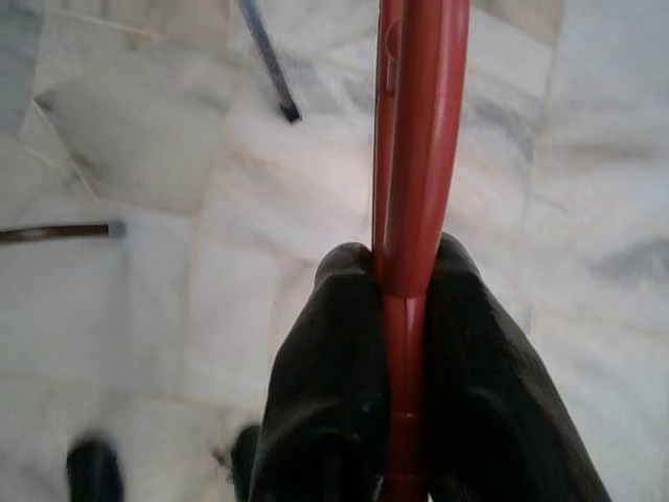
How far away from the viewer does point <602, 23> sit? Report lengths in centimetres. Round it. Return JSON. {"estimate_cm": 85}
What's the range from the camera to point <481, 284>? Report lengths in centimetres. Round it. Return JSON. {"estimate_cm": 7}
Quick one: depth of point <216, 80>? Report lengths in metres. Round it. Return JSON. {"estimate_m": 0.75}
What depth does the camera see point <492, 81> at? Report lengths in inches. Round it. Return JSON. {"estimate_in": 31}
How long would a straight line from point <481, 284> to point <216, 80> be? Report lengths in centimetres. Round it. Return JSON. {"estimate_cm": 78}
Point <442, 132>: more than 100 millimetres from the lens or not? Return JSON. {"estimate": false}
